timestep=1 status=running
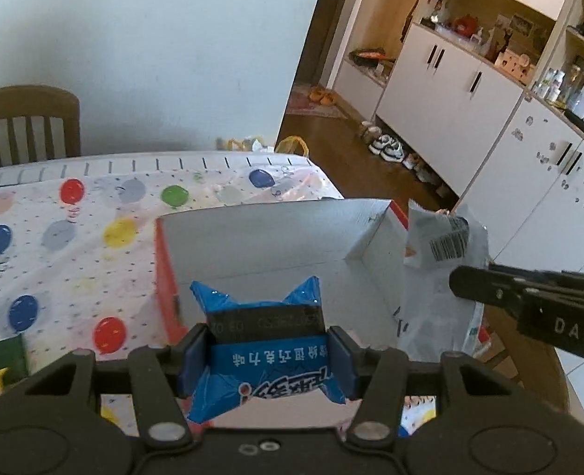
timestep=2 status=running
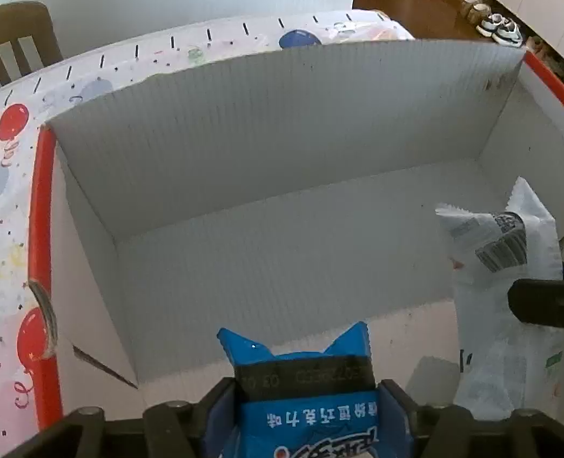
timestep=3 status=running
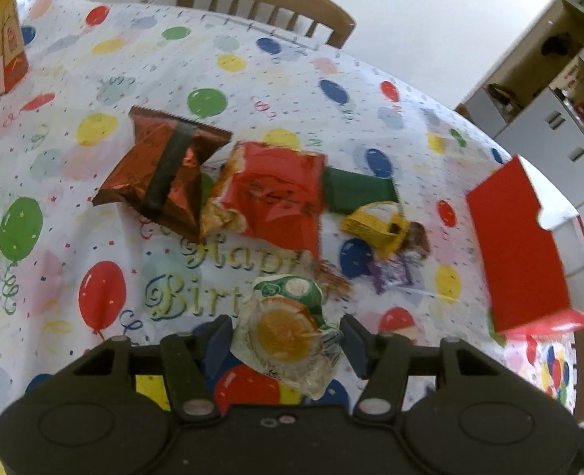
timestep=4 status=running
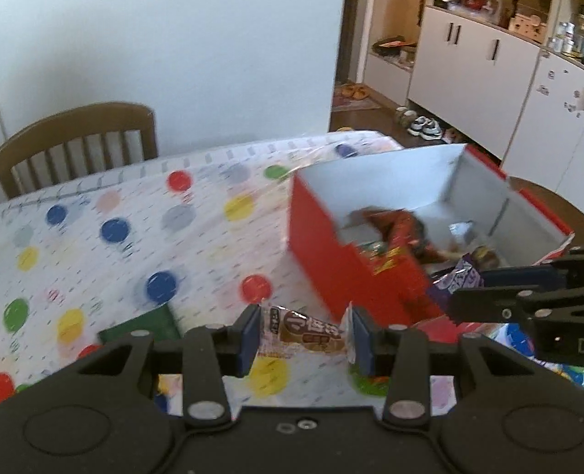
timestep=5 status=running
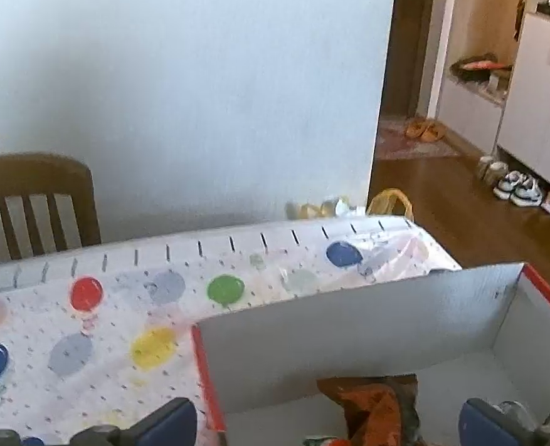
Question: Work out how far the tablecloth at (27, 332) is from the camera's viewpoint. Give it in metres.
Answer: The camera is 0.417 m from the tablecloth at (27, 332).

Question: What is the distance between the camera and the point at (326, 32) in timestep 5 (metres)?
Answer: The depth is 1.086 m.

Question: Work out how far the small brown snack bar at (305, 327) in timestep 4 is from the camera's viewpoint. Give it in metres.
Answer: Roughly 0.143 m from the viewpoint.

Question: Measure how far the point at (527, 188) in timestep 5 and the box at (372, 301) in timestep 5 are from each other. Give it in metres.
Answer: I get 2.128 m.

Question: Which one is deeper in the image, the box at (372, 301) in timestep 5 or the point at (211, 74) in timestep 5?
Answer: Farther: the point at (211, 74) in timestep 5

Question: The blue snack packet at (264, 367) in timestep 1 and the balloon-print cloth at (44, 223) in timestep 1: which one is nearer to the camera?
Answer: The blue snack packet, by the look of it.

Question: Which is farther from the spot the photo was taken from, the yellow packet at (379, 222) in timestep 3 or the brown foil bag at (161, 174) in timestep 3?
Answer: the yellow packet

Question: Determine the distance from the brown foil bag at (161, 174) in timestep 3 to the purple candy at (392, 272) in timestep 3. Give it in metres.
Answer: They're about 0.197 m apart.

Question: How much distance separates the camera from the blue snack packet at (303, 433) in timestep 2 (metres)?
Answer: Close to 0.120 m.

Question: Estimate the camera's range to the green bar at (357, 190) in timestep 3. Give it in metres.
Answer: 0.274 m.

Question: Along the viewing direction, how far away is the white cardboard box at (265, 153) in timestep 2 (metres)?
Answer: Depth: 0.226 m.

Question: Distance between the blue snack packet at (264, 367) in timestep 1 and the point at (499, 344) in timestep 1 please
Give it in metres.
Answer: Roughly 0.564 m in a straight line.

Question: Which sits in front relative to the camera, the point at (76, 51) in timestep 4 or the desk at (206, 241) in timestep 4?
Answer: The desk at (206, 241) in timestep 4 is in front.

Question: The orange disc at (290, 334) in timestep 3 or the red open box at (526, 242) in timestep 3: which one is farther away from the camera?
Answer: The red open box is the farther one.

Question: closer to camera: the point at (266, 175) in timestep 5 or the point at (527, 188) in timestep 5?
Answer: The point at (266, 175) in timestep 5, by the look of it.

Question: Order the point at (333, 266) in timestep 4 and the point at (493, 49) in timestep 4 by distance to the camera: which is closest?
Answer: The point at (333, 266) in timestep 4.

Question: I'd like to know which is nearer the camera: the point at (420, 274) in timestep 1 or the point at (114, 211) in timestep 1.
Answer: Closer: the point at (420, 274) in timestep 1

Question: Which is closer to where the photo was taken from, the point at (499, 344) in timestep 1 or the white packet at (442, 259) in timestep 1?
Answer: The white packet at (442, 259) in timestep 1, it seems.

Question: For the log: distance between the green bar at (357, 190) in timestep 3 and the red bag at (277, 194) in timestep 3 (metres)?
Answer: 0.114 m or so.

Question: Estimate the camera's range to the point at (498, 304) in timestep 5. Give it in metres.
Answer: Roughly 0.366 m.

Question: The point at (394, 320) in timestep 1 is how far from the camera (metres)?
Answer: 0.413 m.

